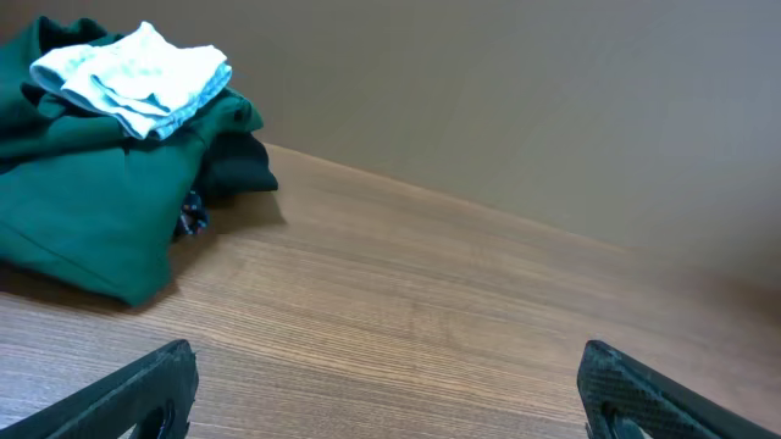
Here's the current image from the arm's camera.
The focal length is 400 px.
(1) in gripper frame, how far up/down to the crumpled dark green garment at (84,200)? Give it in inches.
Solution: Move the gripper 1.5 in down.
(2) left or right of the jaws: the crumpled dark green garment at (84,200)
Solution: Left, that's it.
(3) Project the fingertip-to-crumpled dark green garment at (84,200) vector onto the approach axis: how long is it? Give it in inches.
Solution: 7.2 in or so.
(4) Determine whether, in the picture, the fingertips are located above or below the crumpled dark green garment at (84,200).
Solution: The fingertips appear below the crumpled dark green garment at (84,200) in the picture.
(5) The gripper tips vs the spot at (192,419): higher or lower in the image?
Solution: The gripper tips are higher in the image.
